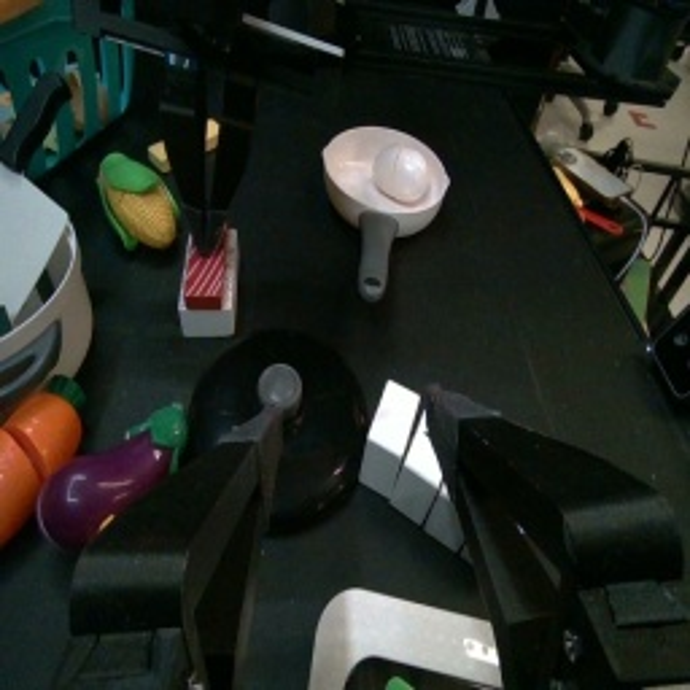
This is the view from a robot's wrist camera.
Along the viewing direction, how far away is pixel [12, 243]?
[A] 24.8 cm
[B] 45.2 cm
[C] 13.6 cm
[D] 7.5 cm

A

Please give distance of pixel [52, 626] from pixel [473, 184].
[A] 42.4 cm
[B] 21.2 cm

A

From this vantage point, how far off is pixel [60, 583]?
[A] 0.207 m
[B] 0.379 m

A

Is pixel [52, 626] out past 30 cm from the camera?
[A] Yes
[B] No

B

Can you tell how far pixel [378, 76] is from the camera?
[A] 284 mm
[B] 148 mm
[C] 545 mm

C

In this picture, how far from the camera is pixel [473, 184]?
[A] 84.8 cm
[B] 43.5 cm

B

